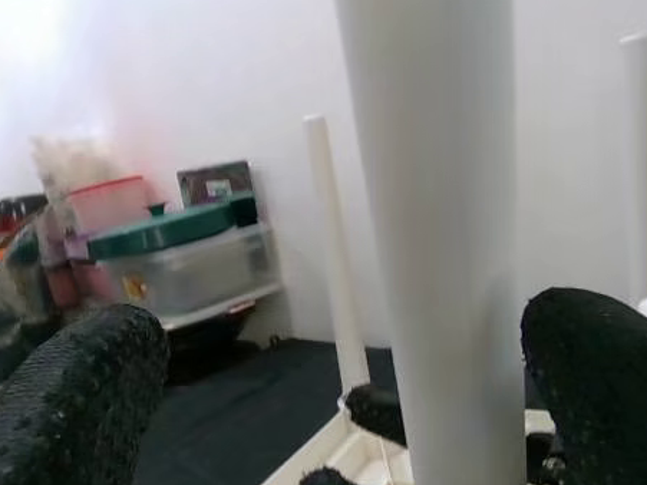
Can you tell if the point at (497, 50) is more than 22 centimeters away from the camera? No.
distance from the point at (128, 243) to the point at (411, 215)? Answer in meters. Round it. 1.04 meters.
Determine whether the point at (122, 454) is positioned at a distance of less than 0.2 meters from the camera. Yes.
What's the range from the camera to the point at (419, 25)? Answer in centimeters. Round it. 12 centimeters.
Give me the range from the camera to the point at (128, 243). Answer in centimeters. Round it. 110 centimeters.
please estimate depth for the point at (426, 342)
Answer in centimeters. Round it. 14 centimeters.
